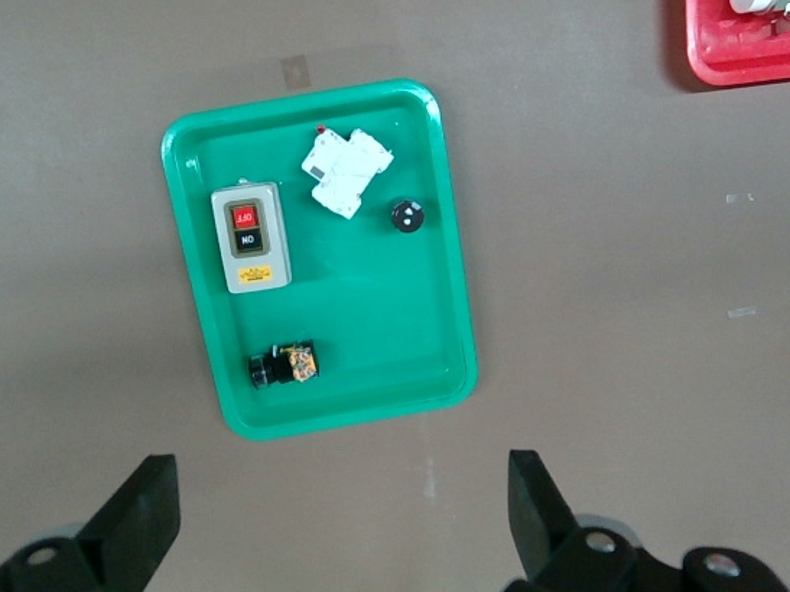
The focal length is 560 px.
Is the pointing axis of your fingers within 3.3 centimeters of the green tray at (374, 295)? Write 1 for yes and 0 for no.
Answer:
1
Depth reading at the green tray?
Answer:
Its depth is about 58.2 centimeters.
